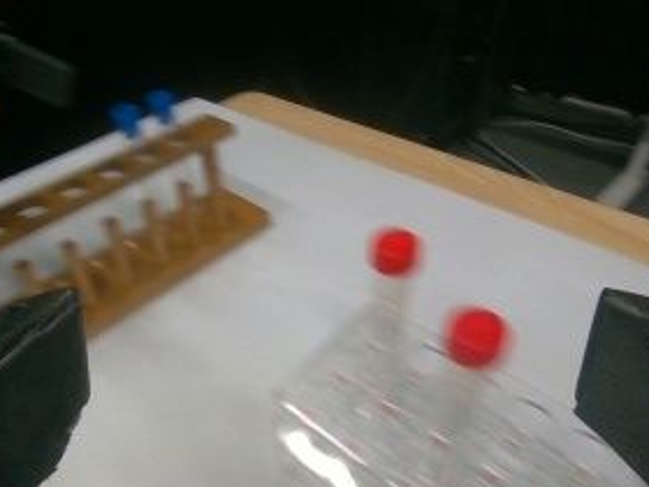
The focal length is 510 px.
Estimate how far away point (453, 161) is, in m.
0.548
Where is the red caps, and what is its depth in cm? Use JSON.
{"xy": [392, 253], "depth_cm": 20.7}
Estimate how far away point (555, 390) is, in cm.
30.0
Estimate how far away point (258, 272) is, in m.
0.395
